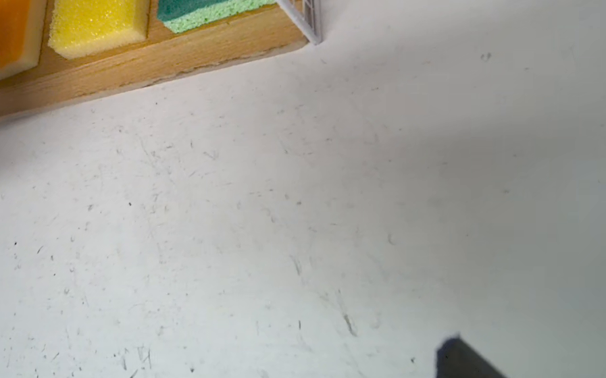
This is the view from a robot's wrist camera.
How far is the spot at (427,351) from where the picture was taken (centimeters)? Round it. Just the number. 20
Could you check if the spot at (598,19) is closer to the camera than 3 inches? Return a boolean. false
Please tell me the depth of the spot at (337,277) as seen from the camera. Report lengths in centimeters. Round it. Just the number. 22
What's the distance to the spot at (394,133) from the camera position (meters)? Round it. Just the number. 0.22
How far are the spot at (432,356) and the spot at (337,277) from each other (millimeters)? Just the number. 44
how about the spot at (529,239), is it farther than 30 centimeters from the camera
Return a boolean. false
